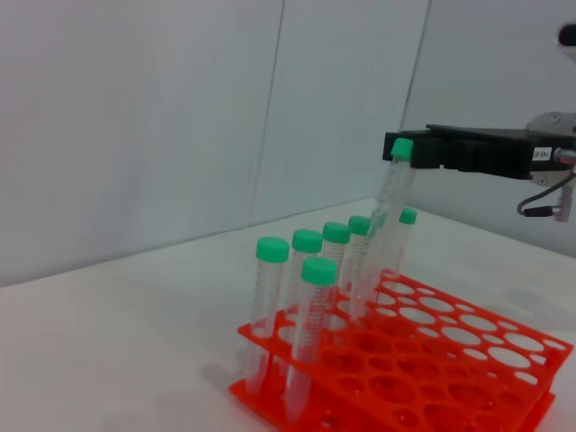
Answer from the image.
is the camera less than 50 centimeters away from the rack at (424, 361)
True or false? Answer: True.
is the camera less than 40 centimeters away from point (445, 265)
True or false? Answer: False.
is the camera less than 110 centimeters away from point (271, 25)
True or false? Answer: True.
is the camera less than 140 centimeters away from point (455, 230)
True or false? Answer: True.
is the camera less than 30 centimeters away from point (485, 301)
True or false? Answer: False.
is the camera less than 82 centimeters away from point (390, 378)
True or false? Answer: True.
